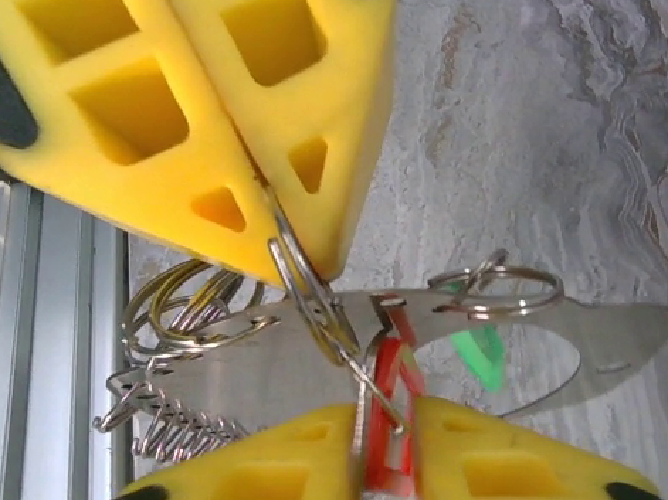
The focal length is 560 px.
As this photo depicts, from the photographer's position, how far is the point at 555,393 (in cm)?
23.5

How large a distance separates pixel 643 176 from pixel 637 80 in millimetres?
66

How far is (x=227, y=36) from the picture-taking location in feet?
0.208

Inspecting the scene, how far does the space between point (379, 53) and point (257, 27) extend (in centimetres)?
1.5

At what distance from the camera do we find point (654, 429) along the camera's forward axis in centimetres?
22.3

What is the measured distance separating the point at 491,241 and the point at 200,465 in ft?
0.720

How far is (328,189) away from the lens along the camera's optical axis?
0.226 ft

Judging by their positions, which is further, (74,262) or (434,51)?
(434,51)

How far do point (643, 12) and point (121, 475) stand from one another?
37.7 cm

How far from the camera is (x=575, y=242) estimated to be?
26.2 centimetres

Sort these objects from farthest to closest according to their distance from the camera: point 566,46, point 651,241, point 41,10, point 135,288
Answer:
1. point 566,46
2. point 135,288
3. point 651,241
4. point 41,10

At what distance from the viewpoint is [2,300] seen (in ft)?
0.966

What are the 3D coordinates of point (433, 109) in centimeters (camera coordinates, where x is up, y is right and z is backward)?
(8.0, 5.6, -30.7)

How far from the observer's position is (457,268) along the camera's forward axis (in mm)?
265

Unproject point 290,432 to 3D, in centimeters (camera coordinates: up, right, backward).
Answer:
(-2.6, -0.6, -8.2)

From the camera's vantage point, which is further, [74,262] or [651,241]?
[74,262]

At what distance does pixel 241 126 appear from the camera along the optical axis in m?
0.065
